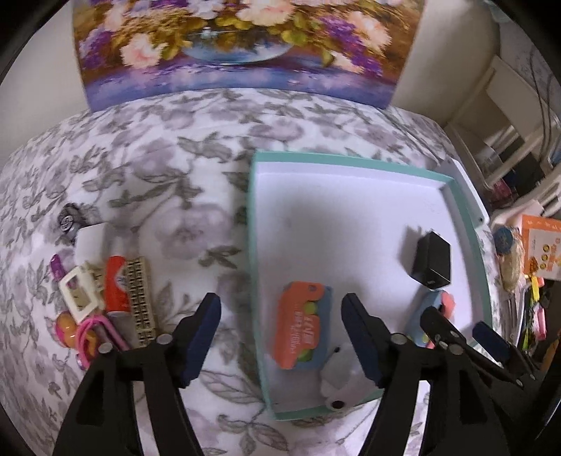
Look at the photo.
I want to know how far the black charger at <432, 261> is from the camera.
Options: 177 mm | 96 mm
177 mm
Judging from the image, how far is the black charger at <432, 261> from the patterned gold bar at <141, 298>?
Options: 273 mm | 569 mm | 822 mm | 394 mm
273 mm
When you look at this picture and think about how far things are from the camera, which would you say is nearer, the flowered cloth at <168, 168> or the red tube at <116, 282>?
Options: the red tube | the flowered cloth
the red tube
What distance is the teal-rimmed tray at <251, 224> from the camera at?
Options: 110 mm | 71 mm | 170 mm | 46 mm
170 mm
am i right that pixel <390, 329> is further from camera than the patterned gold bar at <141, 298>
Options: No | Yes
Yes
